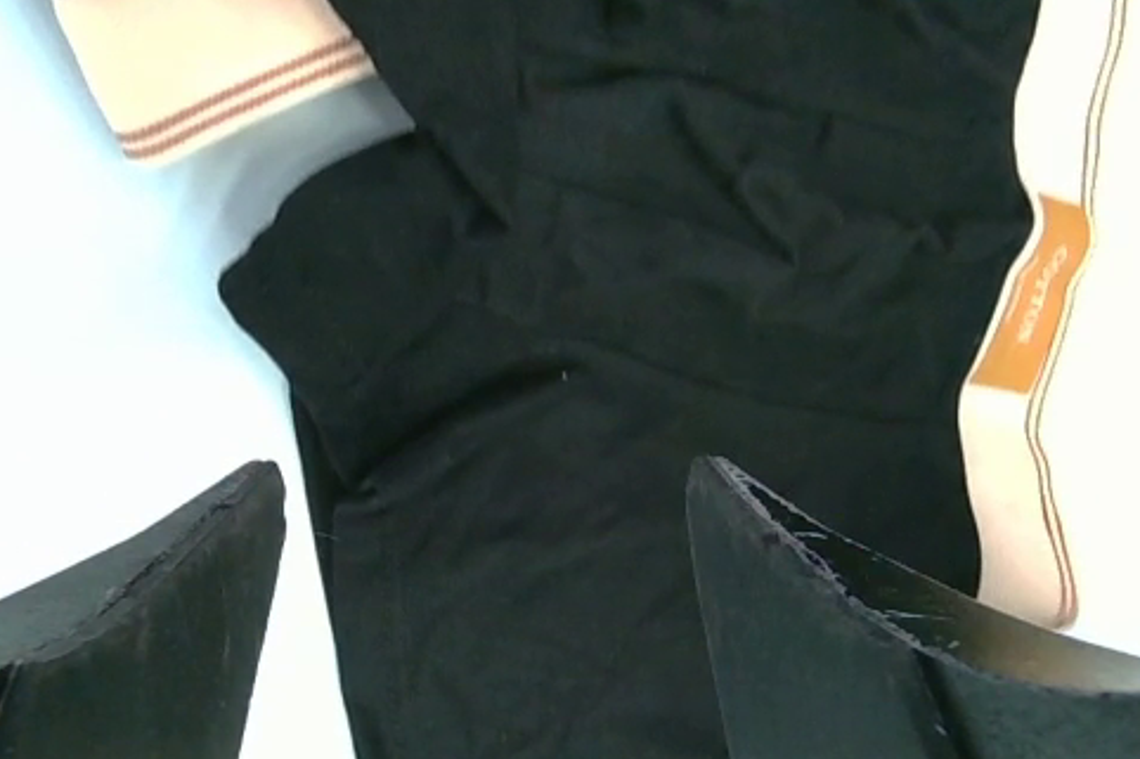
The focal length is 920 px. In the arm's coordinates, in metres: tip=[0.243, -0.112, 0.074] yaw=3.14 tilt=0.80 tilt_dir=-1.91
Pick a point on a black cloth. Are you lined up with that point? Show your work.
Black cloth: pixel (698, 41)
Spot straight below the gripper: (397, 408)
Error right in the picture ≈ 0.067 m
Error up in the picture ≈ 0.079 m
Picture right, in the arm's axes = (cos(yaw), sin(yaw)) = (cos(3.14), sin(3.14)) = (-1.000, 0.002)
Picture up, in the arm's axes = (-sin(yaw), cos(yaw)) = (-0.002, -1.000)
Move = error right × picture right + error up × picture up = 0.067 × (-1.000, 0.002) + 0.079 × (-0.002, -1.000) = (-0.067, -0.079) m
New position = tip + move = (0.243, -0.112) + (-0.067, -0.079) = (0.176, -0.191) m
Length of the move = √((-0.067)² + (-0.079)²) = 0.104 m
Lined up (within 0.02 m)? 0.104 ≥ 0.02, so no
